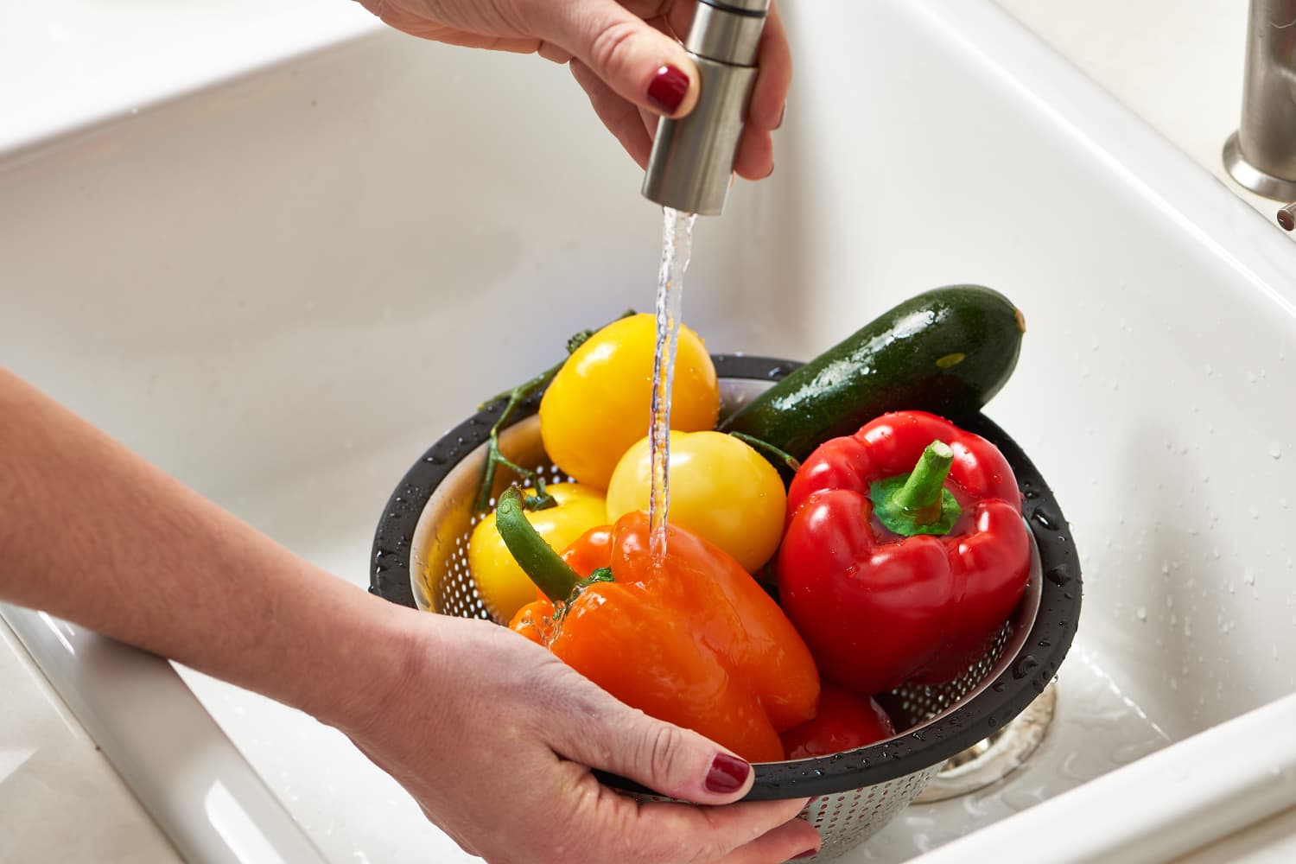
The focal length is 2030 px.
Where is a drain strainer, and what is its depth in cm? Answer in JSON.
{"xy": [993, 752], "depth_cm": 75.0}
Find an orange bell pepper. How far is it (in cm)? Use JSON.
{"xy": [668, 630], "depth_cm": 63.2}
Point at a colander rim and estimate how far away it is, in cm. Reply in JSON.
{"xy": [847, 763], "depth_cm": 61.1}
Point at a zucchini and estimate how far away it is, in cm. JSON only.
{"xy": [893, 371], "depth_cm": 71.0}
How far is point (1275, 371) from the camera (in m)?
0.686
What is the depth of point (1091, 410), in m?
0.770
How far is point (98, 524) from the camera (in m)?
0.526
